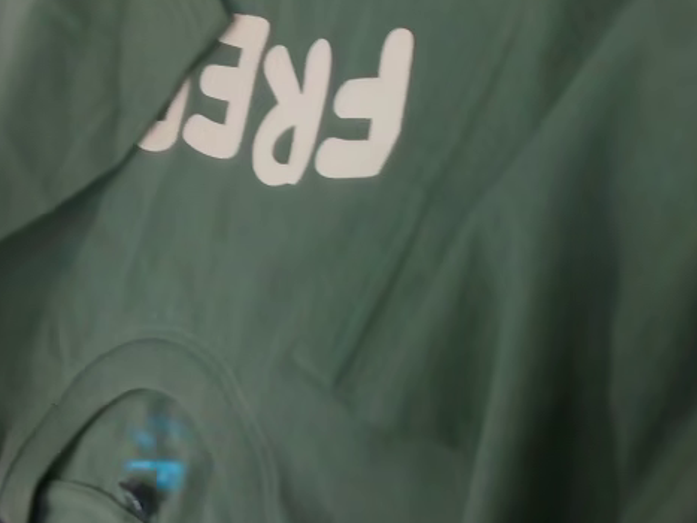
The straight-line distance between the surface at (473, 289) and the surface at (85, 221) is 21.8 centimetres.
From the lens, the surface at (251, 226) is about 32.2 centimetres away.
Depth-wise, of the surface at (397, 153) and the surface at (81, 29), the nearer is the surface at (397, 153).
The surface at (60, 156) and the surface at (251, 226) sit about 13.7 centimetres from each other.
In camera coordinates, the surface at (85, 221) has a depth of 40.1 centimetres.
